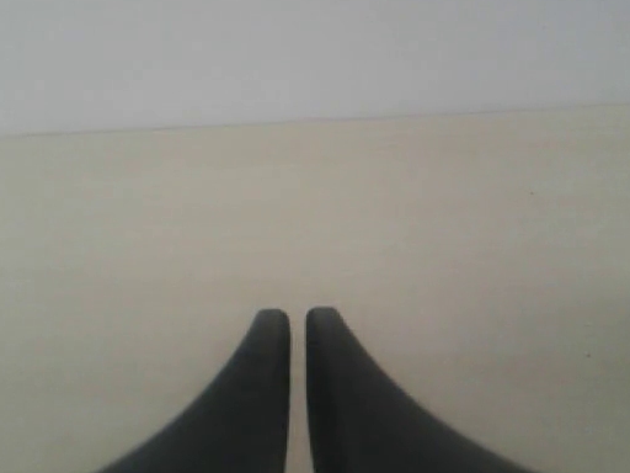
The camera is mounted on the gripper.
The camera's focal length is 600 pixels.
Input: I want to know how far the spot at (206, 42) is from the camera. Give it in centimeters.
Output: 62.2
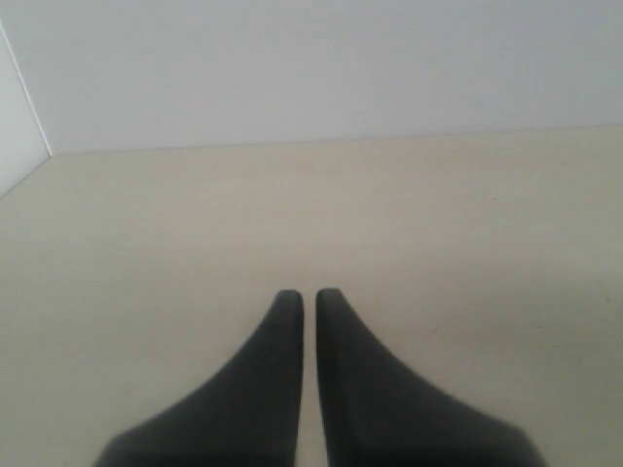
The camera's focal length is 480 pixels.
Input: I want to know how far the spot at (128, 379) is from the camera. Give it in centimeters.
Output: 34.2
